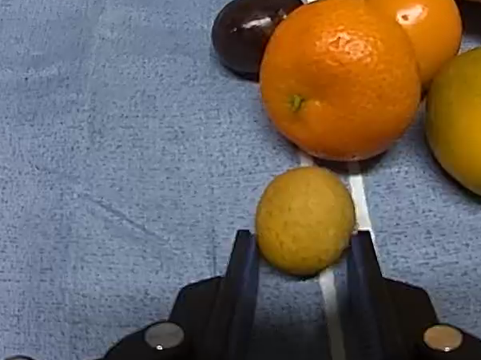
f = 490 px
Input: To switch this shot from landscape to portrait, suppose you rotate it a quarter turn to the right, clockwise. Would the big orange near (x=341, y=81) then sit above or below the dark plum?
(1) above
(2) below
Output: 2
Input: If a visual-servo error is the big orange near (x=341, y=81)'s pixel position minus the dark plum's, does the x part of that error point left or right?
(1) right
(2) left
Output: 1
